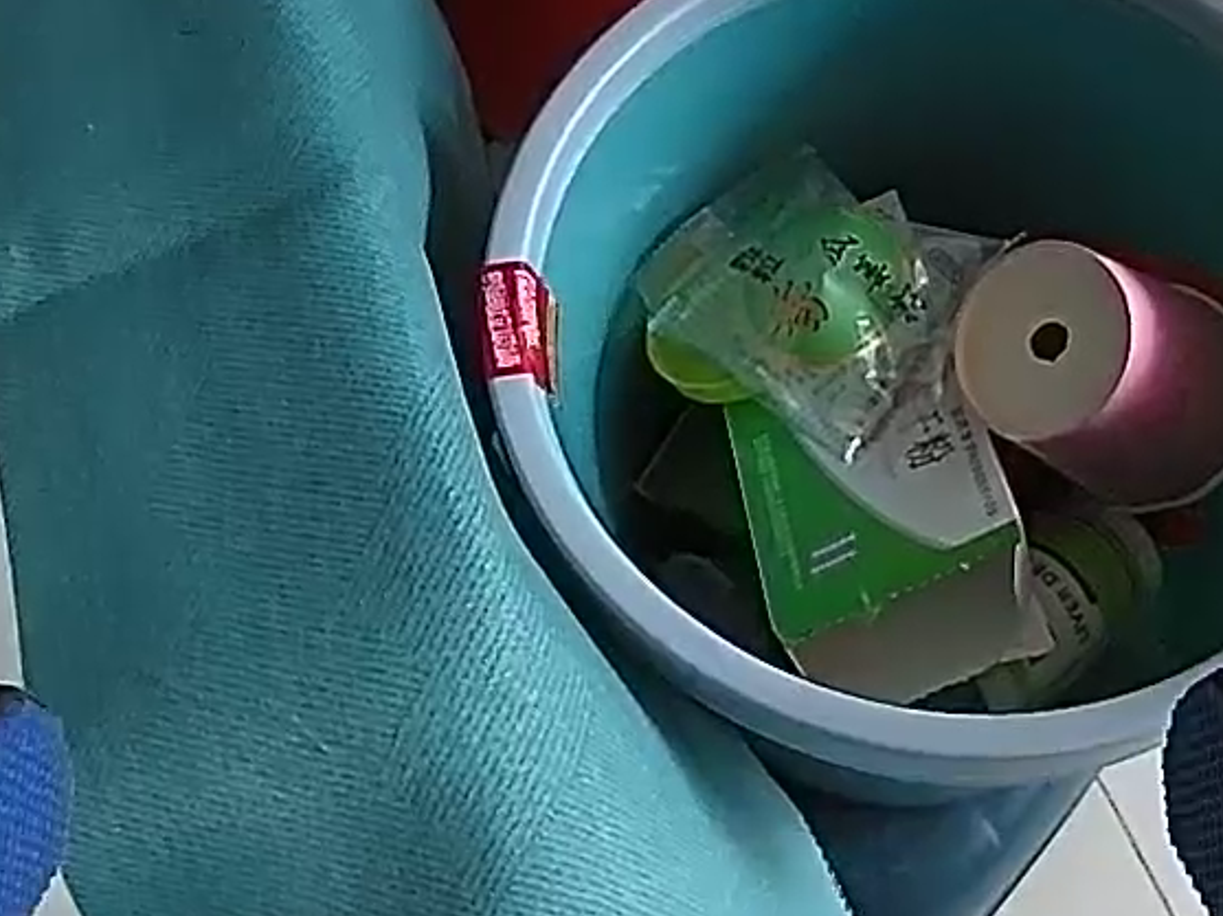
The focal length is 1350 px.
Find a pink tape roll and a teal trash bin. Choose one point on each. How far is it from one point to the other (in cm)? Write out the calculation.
Pink tape roll: pixel (1094, 363), depth ≈ 32.7 cm
Teal trash bin: pixel (984, 66), depth ≈ 39.5 cm
Offset across the image ≈ 8.8 cm
Depth offset = 39.5 − 32.7 = 6.8 cm
Distance = √(offset across the image² + depth offset²) = √(8.8² + 6.8²) = 11.1 cm
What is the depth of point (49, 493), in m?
0.260
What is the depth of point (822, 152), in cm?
43.3
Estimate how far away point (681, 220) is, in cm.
42.1
